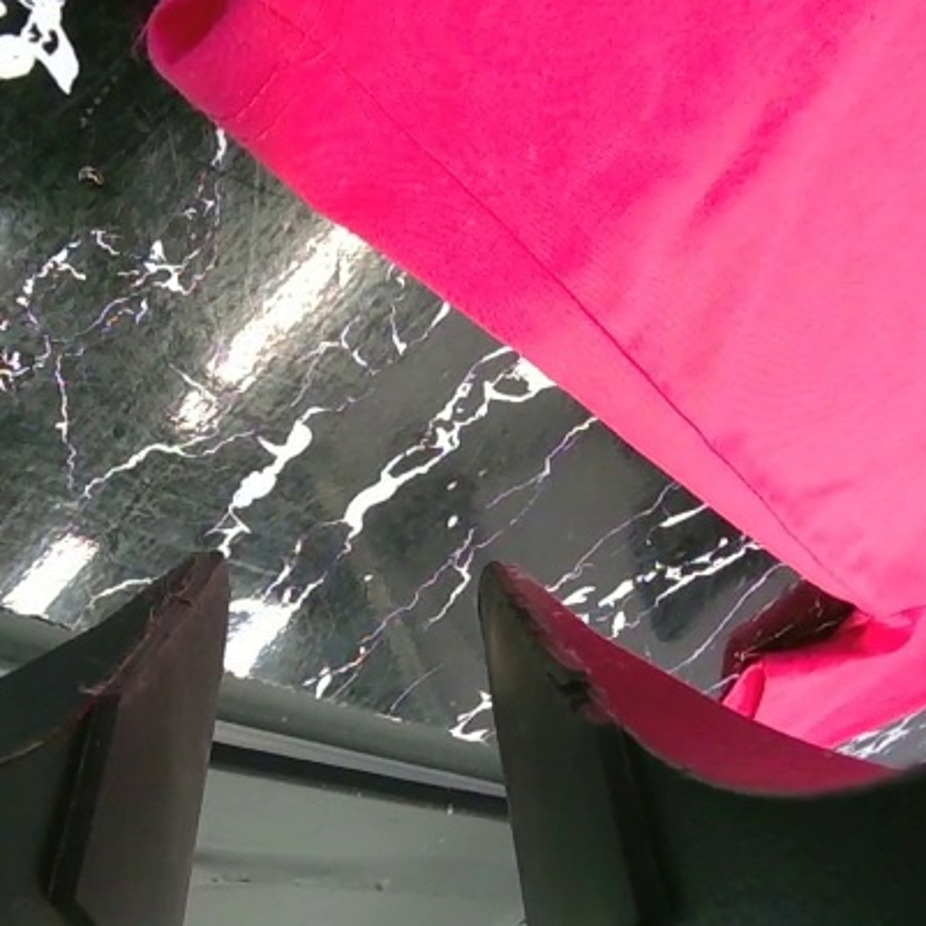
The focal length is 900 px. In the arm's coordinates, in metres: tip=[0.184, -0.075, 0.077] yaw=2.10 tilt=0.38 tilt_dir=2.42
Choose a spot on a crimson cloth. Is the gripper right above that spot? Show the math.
Crimson cloth: pixel (749, 160)
Where the gripper would land: (245, 344)
Offset right in the picture ≈ 0.118 m
Offset up in the picture ≈ 0.028 m
Picture right, in the arm's axes = (cos(yaw), sin(yaw)) = (cos(2.10), sin(2.10)) = (-0.505, 0.863)
Picture up, in the arm's axes = (-sin(yaw), cos(yaw)) = (-0.863, -0.505)
Move = offset right × picture right + offset up × picture up = 0.118 × (-0.505, 0.863) + 0.028 × (-0.863, -0.505) = (-0.084, 0.088) m
Target = tip + move = (0.184, -0.075) + (-0.084, 0.088) = (0.100, 0.013) m
Distance to move = √((-0.084)² + 0.088²) = 0.122 m
Lined up (within 0.02 m)? 0.122 ≥ 0.02, so no
